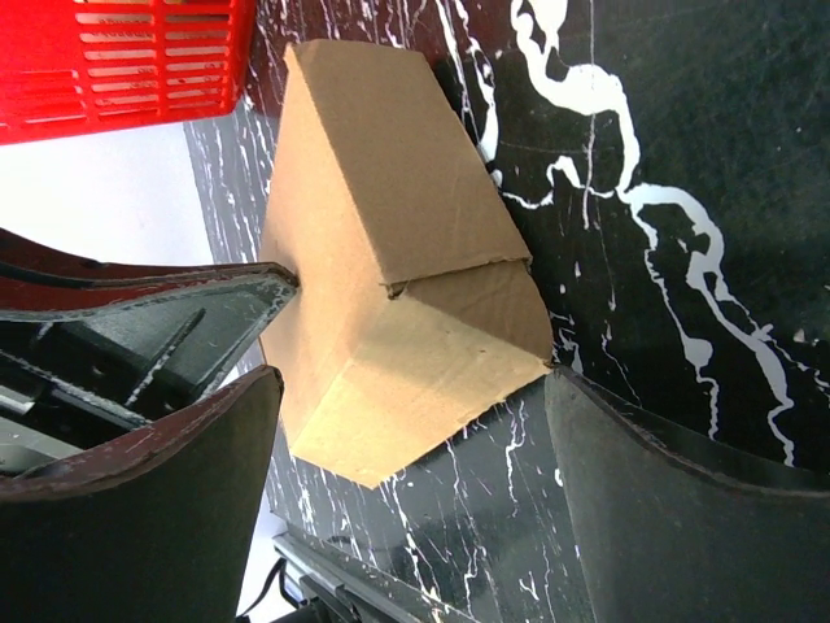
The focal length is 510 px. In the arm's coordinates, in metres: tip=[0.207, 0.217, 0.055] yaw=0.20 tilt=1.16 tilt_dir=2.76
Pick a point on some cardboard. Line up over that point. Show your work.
Cardboard: at (416, 323)
Spot straight below the gripper: (461, 371)
Error right in the picture ≈ 0.002 m
Error up in the picture ≈ 0.019 m
Picture right, in the arm's axes = (cos(yaw), sin(yaw)) = (cos(0.20), sin(0.20)) = (0.980, 0.199)
Picture up, in the arm's axes = (-sin(yaw), cos(yaw)) = (-0.199, 0.980)
Move = error right × picture right + error up × picture up = 0.002 × (0.980, 0.199) + 0.019 × (-0.199, 0.980) = (-0.002, 0.019) m
Target = tip + move = (0.207, 0.217) + (-0.002, 0.019) = (0.205, 0.236) m
Length of the move = √((-0.002)² + 0.019²) = 0.019 m
Already lined up (within 0.02 m)? 0.019 < 0.02, so yes
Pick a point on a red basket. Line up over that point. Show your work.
Red basket: at (87, 65)
Spot straight below the gripper: (461, 371)
Error right in the picture ≈ -0.317 m
Error up in the picture ≈ 0.117 m
Picture right, in the arm's axes = (cos(yaw), sin(yaw)) = (cos(0.20), sin(0.20)) = (0.980, 0.199)
Picture up, in the arm's axes = (-sin(yaw), cos(yaw)) = (-0.199, 0.980)
Move = error right × picture right + error up × picture up = -0.317 × (0.980, 0.199) + 0.117 × (-0.199, 0.980) = (-0.334, 0.052) m
Target = tip + move = (0.207, 0.217) + (-0.334, 0.052) = (-0.127, 0.269) m
Length of the move = √((-0.334)² + 0.052²) = 0.338 m
Already lined up (within 0.02 m)? 0.338 ≥ 0.02, so no
